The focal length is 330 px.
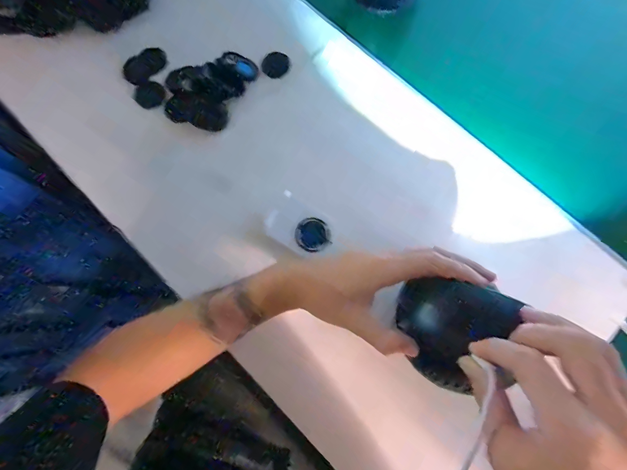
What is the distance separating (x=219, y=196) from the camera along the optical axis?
0.446 metres

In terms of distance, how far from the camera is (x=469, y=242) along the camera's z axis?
50.9 centimetres

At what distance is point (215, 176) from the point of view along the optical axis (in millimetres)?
434

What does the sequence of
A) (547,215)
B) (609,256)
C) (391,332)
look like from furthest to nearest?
(547,215) → (609,256) → (391,332)

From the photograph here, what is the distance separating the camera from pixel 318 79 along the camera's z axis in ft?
1.489

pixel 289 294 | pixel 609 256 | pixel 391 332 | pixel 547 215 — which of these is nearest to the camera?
pixel 391 332

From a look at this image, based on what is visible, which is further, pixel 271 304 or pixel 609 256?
pixel 609 256

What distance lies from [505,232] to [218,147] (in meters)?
0.418

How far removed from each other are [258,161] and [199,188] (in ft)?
0.290

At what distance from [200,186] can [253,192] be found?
75mm

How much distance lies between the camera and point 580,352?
0.190 meters

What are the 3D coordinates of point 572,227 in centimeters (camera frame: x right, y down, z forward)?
(33.4, -1.0, 42.8)

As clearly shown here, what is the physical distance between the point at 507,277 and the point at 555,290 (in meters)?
0.058

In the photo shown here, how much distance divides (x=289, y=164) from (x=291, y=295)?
24.3cm

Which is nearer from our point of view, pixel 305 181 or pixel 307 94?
pixel 307 94

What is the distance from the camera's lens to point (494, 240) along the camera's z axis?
0.490 meters

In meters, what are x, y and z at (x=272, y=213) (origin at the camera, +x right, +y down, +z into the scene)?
(-0.061, -0.032, 0.499)

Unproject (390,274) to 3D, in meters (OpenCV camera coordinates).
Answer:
(0.064, 0.033, 0.274)

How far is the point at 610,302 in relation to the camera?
38.2cm

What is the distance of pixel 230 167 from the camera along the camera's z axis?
0.442 metres

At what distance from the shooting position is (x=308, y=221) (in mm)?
371

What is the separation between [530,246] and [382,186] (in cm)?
22.3
